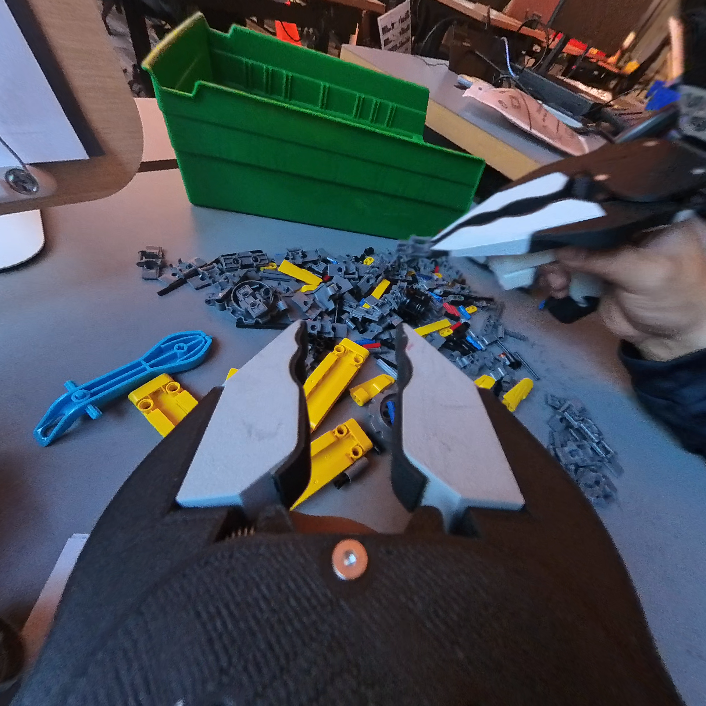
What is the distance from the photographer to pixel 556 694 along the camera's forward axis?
3.8 centimetres

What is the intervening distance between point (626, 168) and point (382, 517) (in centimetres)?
26.5

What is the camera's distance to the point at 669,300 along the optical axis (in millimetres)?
197

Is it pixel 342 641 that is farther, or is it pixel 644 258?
pixel 644 258

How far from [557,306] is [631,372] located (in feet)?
0.306

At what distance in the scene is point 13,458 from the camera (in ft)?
0.478

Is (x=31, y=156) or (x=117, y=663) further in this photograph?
(x=31, y=156)

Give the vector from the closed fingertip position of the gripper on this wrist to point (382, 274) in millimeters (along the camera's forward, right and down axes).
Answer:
(130, 29, -60)

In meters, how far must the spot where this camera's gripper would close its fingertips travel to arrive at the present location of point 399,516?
0.117

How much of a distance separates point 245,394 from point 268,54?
449mm

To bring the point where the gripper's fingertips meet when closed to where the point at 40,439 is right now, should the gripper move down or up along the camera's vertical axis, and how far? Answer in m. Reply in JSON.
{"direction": "down", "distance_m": 0.058}

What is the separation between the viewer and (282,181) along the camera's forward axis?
27.8 centimetres

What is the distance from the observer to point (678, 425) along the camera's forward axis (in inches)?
10.17

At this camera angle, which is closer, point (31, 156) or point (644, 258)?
point (31, 156)

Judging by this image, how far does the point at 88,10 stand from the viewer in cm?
16.5

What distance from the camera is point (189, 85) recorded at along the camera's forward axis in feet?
0.937

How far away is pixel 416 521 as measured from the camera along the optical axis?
0.058 m

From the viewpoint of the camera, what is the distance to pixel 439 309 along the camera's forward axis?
284mm

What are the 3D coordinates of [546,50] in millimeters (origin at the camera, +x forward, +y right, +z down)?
(2730, 1788, -2784)

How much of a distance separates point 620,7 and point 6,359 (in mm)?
1462

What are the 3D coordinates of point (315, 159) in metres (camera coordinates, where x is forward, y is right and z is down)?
(0.264, -0.033, -0.172)

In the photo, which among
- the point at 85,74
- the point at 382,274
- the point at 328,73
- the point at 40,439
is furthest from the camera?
the point at 328,73

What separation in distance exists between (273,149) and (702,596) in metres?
0.447

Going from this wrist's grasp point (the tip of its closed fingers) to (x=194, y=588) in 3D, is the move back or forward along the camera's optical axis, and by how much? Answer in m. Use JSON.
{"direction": "back", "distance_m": 0.106}

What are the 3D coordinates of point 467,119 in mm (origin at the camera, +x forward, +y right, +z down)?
(433, 167, -342)

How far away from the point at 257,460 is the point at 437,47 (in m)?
3.507

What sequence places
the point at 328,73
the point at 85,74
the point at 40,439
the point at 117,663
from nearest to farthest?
the point at 117,663 < the point at 40,439 < the point at 85,74 < the point at 328,73
